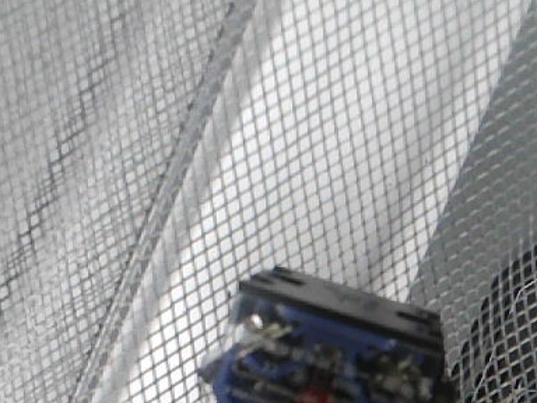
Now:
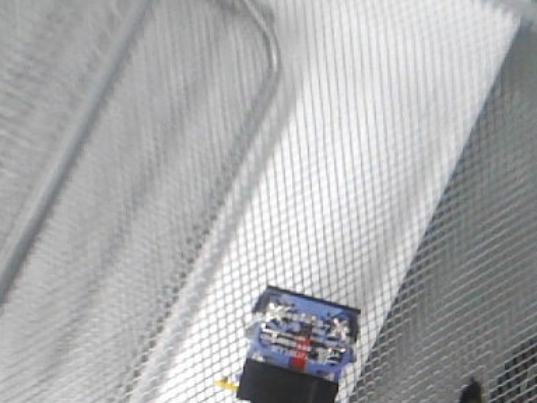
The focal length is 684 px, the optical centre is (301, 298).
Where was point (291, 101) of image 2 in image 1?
out of view
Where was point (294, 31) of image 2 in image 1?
out of view
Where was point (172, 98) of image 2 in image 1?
out of view
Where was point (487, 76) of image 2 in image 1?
out of view
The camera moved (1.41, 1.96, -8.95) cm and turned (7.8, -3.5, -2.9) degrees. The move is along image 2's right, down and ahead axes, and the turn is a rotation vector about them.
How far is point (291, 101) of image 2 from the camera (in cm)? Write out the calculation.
Match in image 1: out of view, so can't triangulate
Depth by eye ≈ 35.5 cm
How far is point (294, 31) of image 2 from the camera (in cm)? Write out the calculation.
Match in image 1: out of view, so can't triangulate
Depth by eye ≈ 35.8 cm
